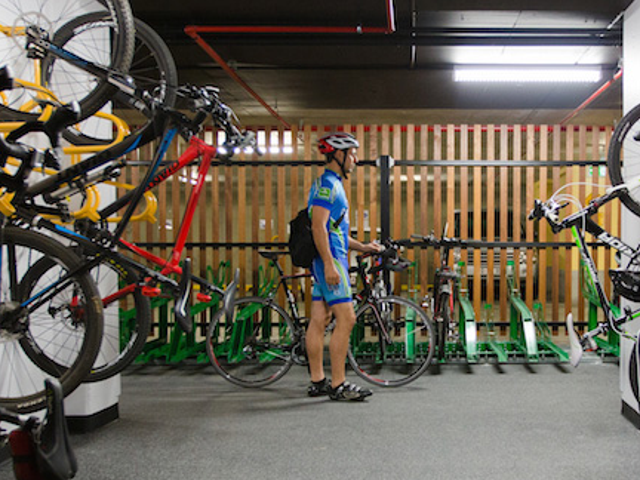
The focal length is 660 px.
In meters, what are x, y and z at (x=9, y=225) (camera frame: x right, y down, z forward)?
(-0.92, -0.03, 2.23)

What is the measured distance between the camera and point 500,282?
21.2 feet

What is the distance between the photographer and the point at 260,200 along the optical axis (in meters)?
8.90

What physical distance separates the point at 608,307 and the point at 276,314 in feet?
7.96

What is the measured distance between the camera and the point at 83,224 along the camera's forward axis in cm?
245

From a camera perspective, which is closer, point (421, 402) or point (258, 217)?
point (421, 402)

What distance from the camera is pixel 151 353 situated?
584 cm

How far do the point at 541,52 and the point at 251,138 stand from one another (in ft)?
11.0

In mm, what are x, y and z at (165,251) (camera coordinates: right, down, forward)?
(-1332, 131, 6383)

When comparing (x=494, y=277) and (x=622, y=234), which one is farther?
(x=494, y=277)

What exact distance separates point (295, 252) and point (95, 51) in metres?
1.59

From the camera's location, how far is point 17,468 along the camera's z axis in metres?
1.81

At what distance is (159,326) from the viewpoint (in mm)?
6070

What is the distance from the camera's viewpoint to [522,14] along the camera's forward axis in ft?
14.0

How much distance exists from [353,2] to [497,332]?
10.9 feet

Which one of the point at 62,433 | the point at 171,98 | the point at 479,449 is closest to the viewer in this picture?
the point at 62,433

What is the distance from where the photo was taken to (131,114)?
813 cm

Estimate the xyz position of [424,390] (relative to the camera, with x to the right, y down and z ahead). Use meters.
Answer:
(0.75, 1.04, 4.39)

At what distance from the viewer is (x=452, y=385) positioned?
452 cm

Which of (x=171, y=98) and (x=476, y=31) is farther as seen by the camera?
(x=476, y=31)

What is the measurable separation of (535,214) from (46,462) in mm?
2941

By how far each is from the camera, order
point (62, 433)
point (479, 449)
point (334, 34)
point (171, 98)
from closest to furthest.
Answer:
point (62, 433)
point (171, 98)
point (479, 449)
point (334, 34)

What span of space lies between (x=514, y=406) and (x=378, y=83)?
421 centimetres
